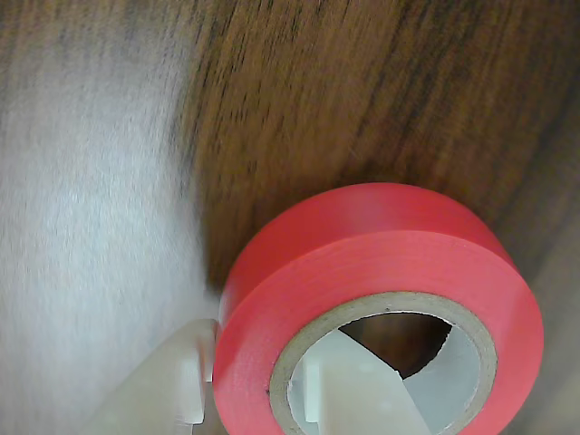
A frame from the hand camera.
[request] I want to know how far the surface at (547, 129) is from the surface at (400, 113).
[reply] 50 millimeters
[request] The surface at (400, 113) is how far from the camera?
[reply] 99 millimeters
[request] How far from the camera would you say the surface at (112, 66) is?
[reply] 89 millimeters
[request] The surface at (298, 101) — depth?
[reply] 97 millimeters
